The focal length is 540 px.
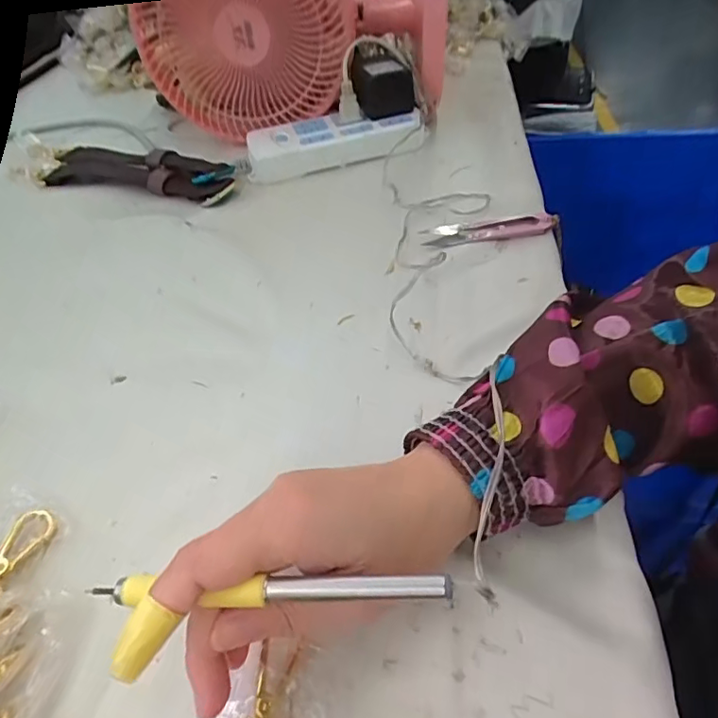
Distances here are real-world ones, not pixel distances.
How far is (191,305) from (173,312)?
0.015 meters

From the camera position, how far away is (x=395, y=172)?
1.774 feet

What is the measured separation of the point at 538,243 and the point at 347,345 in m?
0.185

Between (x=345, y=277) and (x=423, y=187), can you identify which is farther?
(x=423, y=187)

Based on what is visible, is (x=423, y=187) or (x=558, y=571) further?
(x=423, y=187)

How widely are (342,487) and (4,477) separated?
23.3 centimetres

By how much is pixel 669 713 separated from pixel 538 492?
0.093m

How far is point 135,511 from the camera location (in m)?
0.303

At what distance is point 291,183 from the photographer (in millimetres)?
573

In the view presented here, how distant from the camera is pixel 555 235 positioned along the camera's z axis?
1.475 ft

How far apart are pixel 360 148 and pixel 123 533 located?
44.7cm

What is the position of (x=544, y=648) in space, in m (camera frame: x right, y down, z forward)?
(0.079, 0.123, 0.229)

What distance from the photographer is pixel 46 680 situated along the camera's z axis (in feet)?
0.769

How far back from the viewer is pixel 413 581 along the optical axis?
0.183 m

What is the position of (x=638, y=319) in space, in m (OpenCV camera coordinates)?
(0.142, -0.020, 0.275)

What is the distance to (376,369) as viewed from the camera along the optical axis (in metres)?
0.361

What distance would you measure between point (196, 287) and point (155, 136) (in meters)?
0.370

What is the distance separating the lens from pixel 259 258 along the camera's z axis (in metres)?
0.476

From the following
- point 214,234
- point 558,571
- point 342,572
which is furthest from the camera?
point 214,234

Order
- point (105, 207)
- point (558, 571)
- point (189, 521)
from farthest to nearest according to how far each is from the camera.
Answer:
point (105, 207)
point (189, 521)
point (558, 571)

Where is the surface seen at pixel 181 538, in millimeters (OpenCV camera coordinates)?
(-94, 96, 287)

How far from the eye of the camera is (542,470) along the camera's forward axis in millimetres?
230

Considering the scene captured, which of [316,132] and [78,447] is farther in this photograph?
[316,132]
